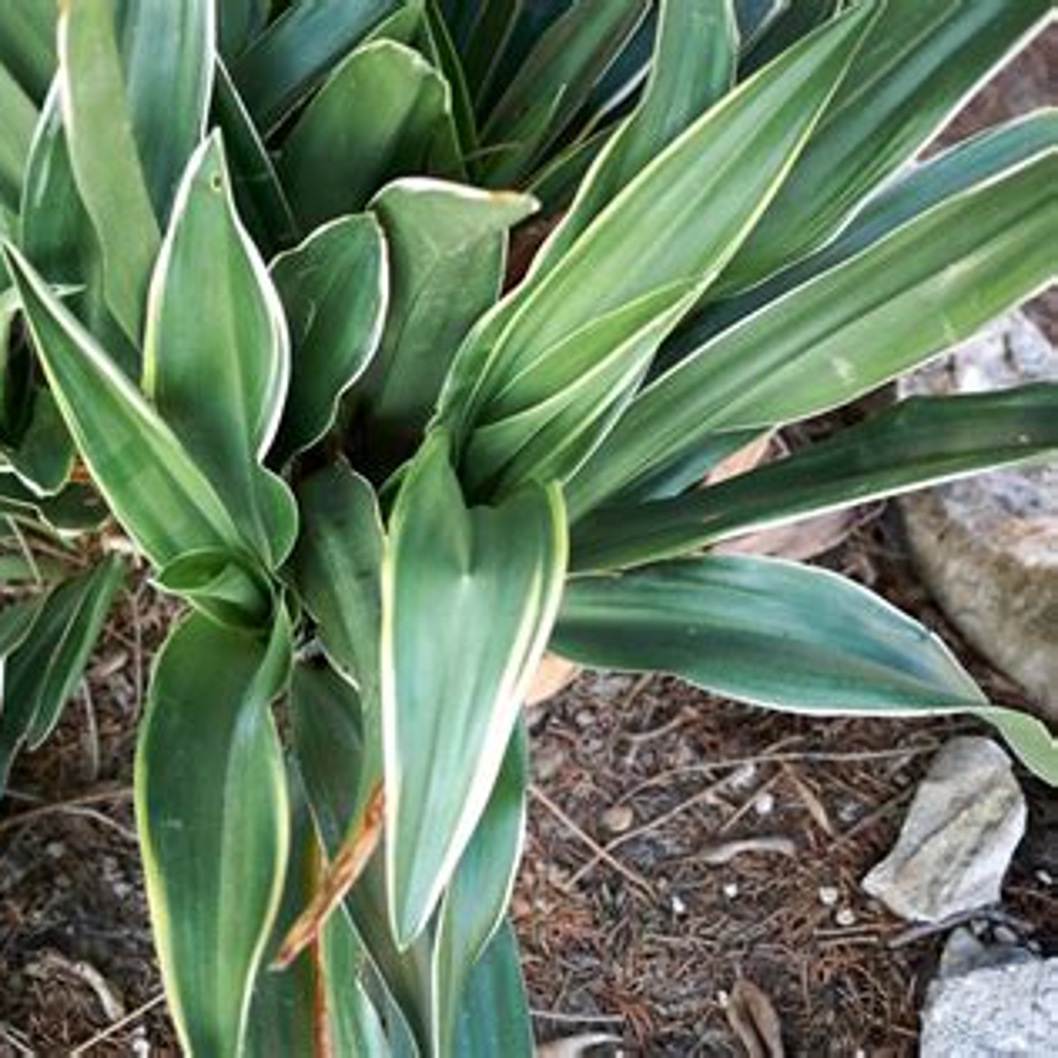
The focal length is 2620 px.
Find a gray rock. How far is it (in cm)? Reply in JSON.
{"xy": [955, 835], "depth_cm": 139.0}
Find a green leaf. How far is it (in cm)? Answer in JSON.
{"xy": [457, 664], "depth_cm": 99.7}
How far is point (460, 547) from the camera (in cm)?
104.6
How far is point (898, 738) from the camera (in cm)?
145.3
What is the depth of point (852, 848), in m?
1.412
